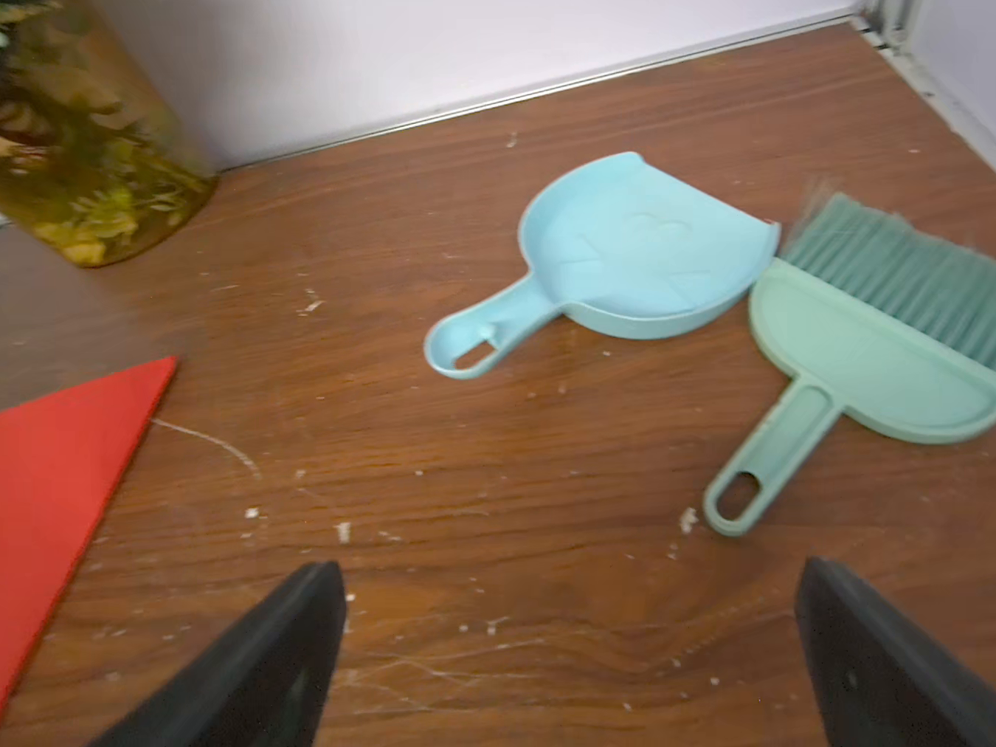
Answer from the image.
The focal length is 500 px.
State the lateral offset of the light blue dustpan near x=642, y=256 with respect to the gripper tips. [millimeters] Return JSON. Positive means right.
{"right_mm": 55}
How far is the fingertip position from the green brush near x=908, y=330 (millimeters)? Return JSON.
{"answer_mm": 228}
Please estimate how far the light blue dustpan near x=642, y=256 lies ahead of the gripper tips along its pointing axis. [millimeters] Return JSON.
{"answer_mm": 230}
